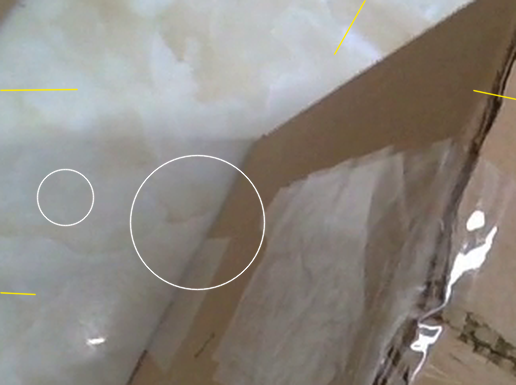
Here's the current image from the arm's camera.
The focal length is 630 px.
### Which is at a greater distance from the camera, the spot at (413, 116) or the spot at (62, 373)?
spot at (62, 373)

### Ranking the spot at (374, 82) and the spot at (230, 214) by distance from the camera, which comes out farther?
spot at (230, 214)

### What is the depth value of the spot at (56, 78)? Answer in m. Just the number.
0.238

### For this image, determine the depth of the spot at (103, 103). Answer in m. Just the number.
0.242

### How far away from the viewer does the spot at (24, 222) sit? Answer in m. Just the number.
0.227

